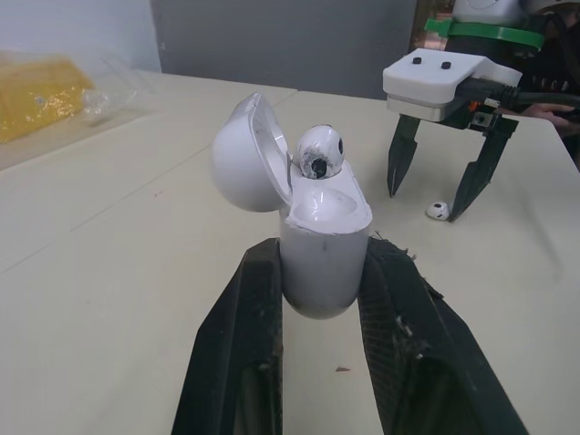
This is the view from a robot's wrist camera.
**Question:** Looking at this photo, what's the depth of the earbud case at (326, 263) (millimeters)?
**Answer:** It's roughly 76 mm from the lens.

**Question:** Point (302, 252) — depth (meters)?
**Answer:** Point (302, 252) sits about 0.076 m away.

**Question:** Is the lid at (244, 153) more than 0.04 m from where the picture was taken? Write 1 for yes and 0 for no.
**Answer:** 1

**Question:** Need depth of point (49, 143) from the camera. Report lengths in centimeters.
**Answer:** Its depth is about 39.6 cm.

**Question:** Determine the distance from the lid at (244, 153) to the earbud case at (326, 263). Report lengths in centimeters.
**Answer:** That's roughly 2.8 cm.

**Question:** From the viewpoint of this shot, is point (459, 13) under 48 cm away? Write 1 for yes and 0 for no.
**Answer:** 1

